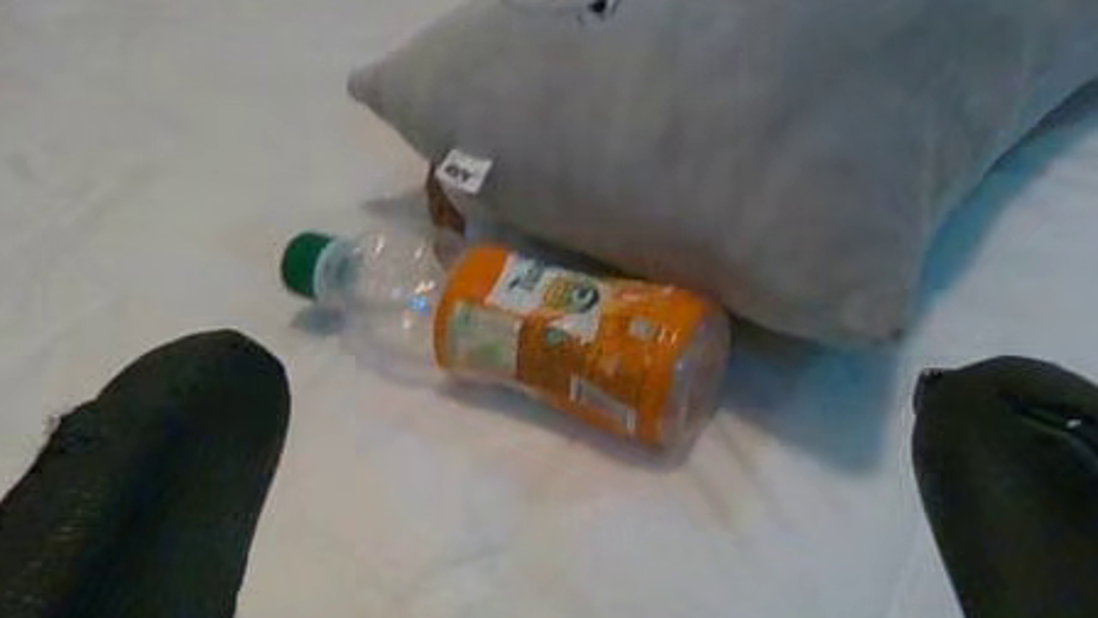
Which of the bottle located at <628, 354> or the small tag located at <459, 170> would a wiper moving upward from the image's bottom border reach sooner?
The bottle.
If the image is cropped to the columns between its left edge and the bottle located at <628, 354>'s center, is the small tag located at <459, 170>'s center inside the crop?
Yes.
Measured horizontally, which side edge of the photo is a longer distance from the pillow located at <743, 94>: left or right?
Left.
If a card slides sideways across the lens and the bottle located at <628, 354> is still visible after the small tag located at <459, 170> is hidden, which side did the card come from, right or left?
Left.
